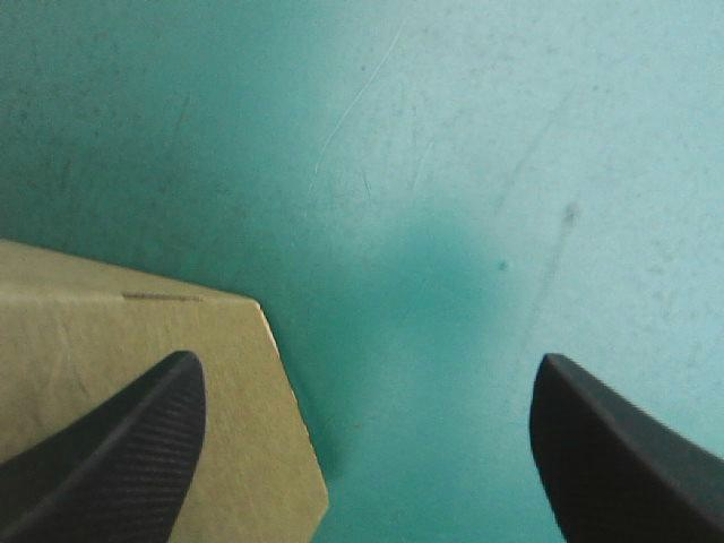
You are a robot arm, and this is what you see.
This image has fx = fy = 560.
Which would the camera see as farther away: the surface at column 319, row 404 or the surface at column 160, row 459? the surface at column 319, row 404
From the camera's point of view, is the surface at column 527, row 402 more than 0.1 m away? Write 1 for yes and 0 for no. 1
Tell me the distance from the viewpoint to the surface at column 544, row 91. ~0.257 m
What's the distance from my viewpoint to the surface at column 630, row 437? ~0.086 m
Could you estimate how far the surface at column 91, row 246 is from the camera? ~0.288 m
